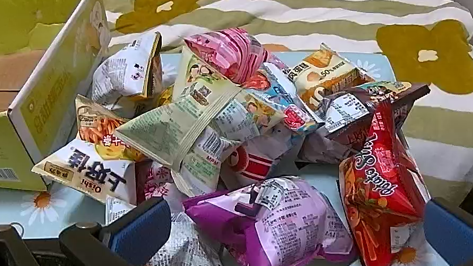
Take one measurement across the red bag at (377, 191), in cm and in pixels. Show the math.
Physical span ≈ 6.5 cm
Opposite edges: (342, 203), (419, 178)
Span in pixels = √((419 − 342)² + (203 − 178)²) = 81 px
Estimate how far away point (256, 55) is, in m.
0.50
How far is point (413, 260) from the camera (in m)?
0.32
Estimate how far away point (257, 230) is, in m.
0.29
